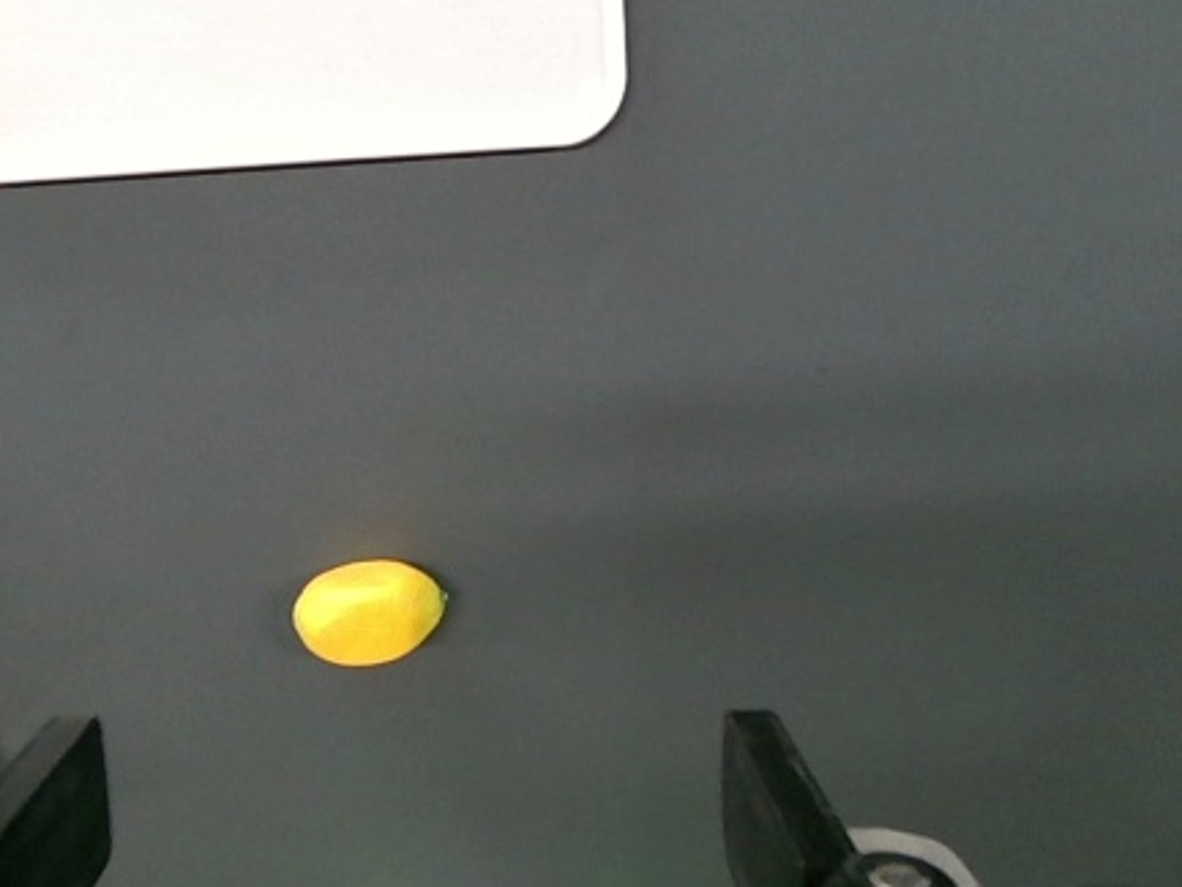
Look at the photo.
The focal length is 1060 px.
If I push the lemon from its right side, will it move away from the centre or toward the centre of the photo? Away from the centre
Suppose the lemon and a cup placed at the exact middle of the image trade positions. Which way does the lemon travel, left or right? Right
